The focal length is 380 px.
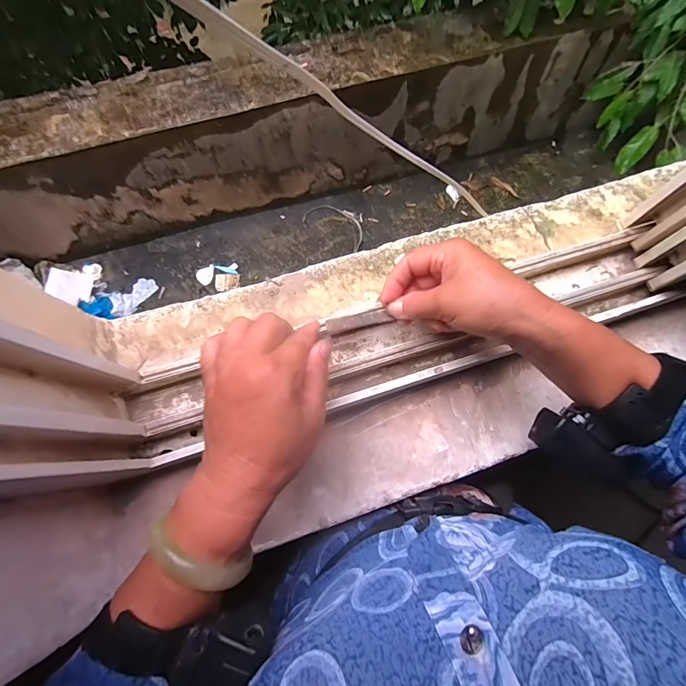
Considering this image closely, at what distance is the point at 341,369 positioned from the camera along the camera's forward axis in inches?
13.01

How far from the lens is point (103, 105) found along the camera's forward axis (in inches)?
45.19

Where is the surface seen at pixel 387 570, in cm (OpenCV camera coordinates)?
(3.1, 15.2, 26.3)

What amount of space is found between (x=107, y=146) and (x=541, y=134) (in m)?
1.76

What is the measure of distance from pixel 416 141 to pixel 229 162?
0.71m

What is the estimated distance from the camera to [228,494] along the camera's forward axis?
23.8cm

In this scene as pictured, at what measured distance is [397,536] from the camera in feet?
1.00

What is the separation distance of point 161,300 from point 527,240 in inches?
52.92

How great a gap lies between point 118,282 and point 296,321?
1.34 m

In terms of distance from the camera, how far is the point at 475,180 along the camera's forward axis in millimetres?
1662

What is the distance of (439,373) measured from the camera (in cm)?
33.4

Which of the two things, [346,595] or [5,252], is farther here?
[5,252]

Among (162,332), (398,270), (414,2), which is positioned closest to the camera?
(398,270)

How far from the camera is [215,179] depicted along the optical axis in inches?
52.26

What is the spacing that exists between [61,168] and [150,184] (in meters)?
0.23

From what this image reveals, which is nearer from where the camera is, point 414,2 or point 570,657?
point 570,657

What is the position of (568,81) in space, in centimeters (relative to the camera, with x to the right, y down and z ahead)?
(94.1, -109.1, 146.8)

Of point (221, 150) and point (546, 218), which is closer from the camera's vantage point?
point (546, 218)

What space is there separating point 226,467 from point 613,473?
11.05 inches

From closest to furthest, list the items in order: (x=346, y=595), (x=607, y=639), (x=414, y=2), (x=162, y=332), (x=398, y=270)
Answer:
(x=607, y=639) < (x=346, y=595) < (x=398, y=270) < (x=162, y=332) < (x=414, y=2)

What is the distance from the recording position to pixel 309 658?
0.673 feet

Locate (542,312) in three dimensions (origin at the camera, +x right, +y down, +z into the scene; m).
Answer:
(0.136, -0.022, 0.249)

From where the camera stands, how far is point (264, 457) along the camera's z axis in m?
0.24
